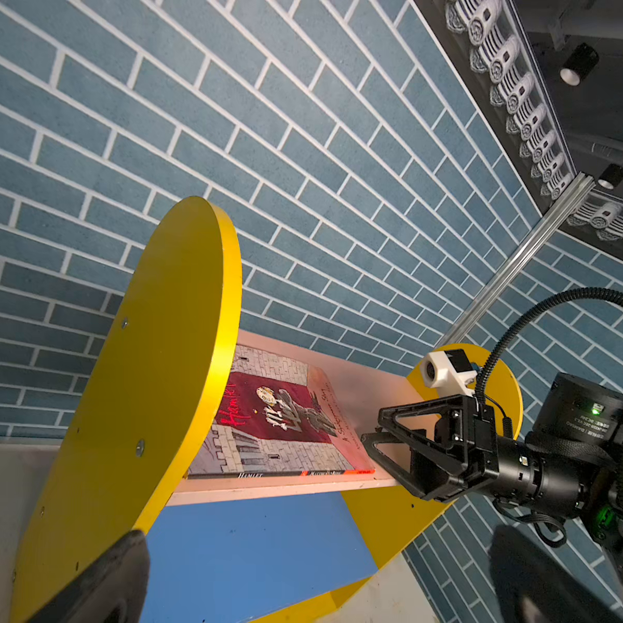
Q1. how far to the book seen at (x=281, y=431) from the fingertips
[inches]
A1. 8.7 inches.

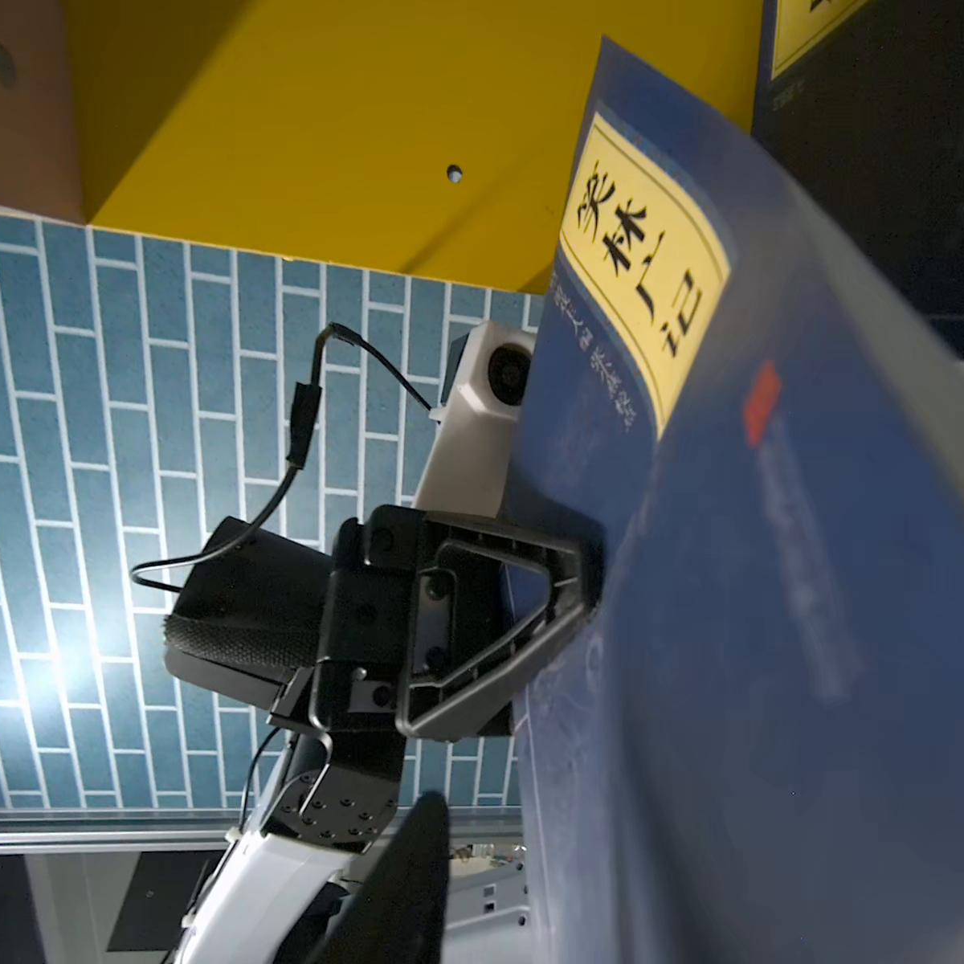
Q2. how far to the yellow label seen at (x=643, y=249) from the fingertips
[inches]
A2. 4.0 inches.

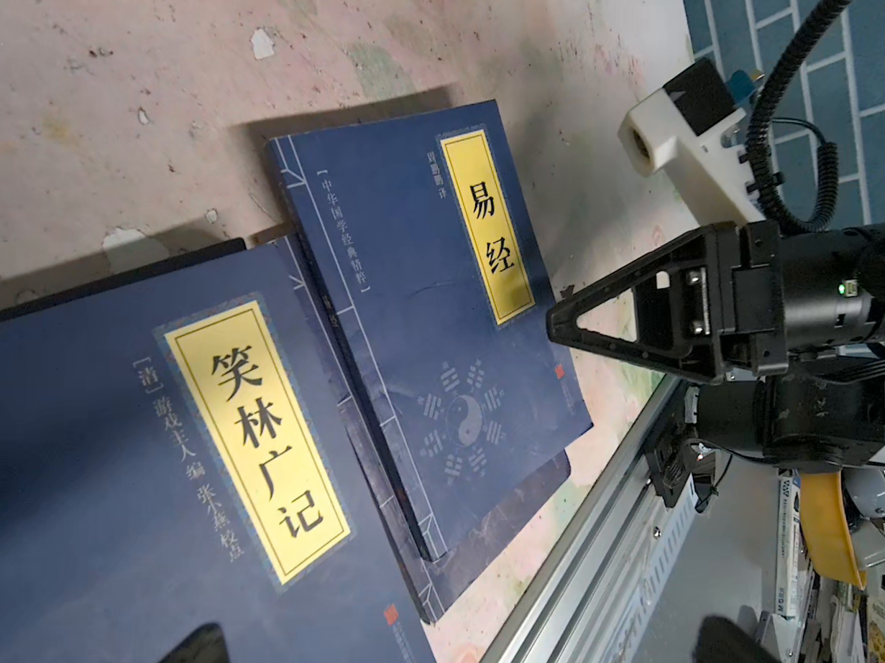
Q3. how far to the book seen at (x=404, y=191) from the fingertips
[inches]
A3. 7.1 inches.

